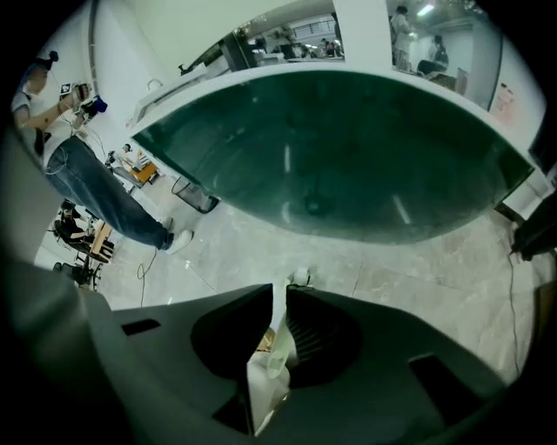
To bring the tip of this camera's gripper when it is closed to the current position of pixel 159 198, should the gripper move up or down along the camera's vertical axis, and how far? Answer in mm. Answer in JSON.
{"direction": "up", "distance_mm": 368}

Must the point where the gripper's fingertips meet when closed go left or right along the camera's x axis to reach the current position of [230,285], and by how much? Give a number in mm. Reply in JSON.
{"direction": "left", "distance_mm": 233}

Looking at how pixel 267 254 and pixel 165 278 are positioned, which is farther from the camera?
pixel 165 278

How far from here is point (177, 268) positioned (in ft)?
2.397

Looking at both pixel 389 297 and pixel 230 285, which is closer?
pixel 389 297

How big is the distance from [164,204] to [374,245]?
6.431 ft

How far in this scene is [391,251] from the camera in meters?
0.443

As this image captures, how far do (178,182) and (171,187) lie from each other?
1050 mm

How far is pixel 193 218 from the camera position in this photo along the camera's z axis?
3.042ft

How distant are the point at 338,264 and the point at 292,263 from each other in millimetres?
190

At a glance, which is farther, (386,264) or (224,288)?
(224,288)

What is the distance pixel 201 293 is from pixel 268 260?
42.8 cm

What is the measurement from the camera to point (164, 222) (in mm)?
1001

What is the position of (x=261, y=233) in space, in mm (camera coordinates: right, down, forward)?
(-93, 63, 674)

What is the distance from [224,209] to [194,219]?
0.303m

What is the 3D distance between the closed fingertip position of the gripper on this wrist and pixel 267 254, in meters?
0.514

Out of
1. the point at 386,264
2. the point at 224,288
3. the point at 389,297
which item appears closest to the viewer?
the point at 389,297

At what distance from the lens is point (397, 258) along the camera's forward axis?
42.1cm

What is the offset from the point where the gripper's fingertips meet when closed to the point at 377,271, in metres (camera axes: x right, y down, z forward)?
(0.392, 0.146, 0.322)

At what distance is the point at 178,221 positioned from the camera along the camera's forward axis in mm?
983

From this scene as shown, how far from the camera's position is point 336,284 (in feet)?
1.505

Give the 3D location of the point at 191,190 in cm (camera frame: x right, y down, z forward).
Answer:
(-55.7, -19.4, 73.4)

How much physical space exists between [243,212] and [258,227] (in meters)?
0.166

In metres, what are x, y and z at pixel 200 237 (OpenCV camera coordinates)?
(-0.528, 0.111, 0.798)

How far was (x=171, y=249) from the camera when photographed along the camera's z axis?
75.1 cm

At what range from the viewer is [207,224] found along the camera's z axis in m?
0.837

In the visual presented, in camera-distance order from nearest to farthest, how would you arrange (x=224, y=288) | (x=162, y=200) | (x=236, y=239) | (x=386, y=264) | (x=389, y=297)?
(x=389, y=297), (x=386, y=264), (x=224, y=288), (x=236, y=239), (x=162, y=200)
